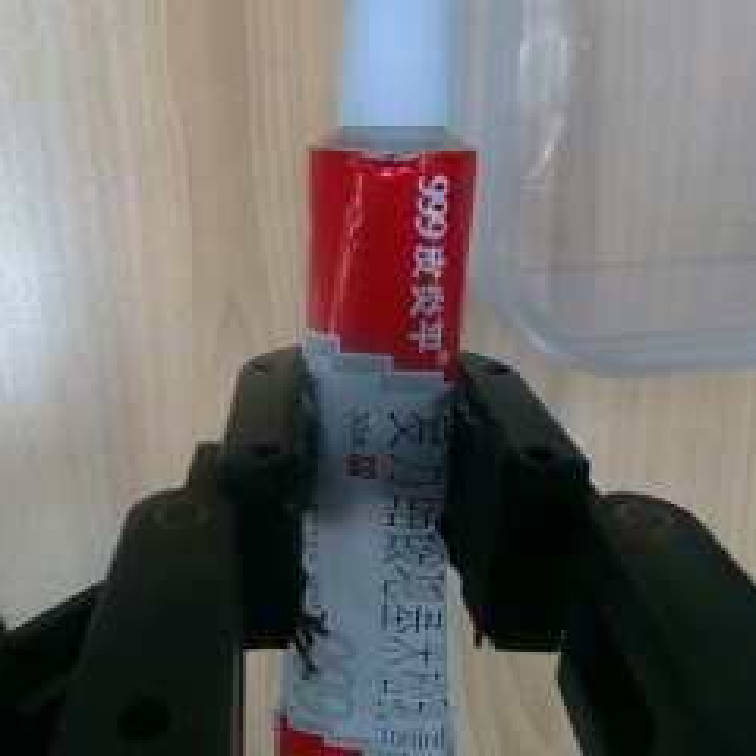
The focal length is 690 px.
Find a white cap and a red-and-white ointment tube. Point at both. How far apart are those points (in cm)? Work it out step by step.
White cap: pixel (395, 86), depth ≈ 8.6 cm
Red-and-white ointment tube: pixel (392, 165), depth ≈ 8.1 cm
Offset in the image plane ≈ 1.2 cm
Depth offset = 8.6 − 8.1 = 0.5 cm
Total distance = √(offset in the image plane² + depth offset²) = √(1.2² + 0.5²) = 1.3 cm
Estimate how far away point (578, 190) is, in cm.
23.3
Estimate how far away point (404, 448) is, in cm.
9.1
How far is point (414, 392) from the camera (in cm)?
8.9
